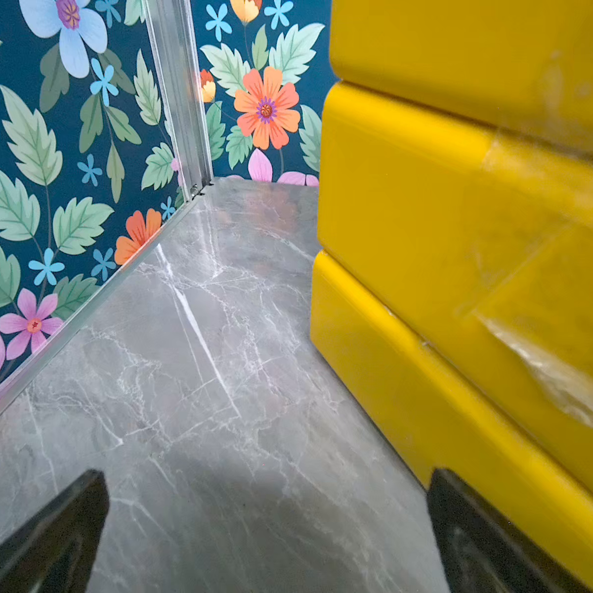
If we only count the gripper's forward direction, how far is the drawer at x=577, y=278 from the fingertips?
1 centimetre.

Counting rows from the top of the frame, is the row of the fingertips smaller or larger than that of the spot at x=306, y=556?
The row number is smaller for the fingertips.

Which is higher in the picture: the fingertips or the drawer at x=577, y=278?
The drawer at x=577, y=278 is higher in the picture.

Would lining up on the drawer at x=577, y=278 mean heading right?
Yes.

